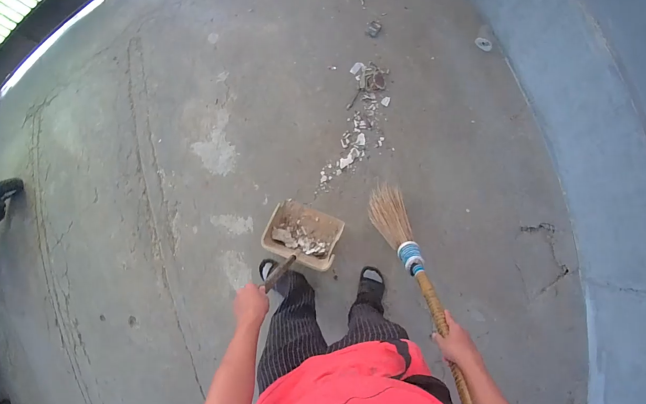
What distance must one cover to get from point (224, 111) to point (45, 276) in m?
1.611

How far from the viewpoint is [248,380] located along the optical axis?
427 mm

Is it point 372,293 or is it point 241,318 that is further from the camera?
point 372,293

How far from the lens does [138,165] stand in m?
1.488

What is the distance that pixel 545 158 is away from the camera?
1.301 m

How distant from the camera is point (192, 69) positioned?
147.4 cm

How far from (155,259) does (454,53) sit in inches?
70.80

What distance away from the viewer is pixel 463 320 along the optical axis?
1.285 m

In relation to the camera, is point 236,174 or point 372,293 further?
point 236,174

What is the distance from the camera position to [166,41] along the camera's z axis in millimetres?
1522

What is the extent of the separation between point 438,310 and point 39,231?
2.292m

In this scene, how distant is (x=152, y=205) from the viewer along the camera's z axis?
145.8cm

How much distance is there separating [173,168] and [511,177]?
1.617 meters

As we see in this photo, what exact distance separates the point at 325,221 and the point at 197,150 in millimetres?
695

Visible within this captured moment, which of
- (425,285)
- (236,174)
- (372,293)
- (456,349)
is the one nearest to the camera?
(456,349)

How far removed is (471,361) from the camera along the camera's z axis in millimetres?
476

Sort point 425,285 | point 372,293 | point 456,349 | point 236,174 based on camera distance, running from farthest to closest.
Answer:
point 236,174, point 372,293, point 425,285, point 456,349

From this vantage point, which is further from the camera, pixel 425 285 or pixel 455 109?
pixel 455 109

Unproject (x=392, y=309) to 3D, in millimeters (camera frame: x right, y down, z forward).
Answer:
(298, 450, 1293)

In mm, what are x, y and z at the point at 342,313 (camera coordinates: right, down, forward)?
(87, 484, 1348)

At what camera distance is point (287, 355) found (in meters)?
0.629

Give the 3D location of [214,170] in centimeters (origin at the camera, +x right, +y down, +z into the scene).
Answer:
(-49.1, -15.2, 141.0)

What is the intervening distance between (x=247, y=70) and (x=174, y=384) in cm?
161.8
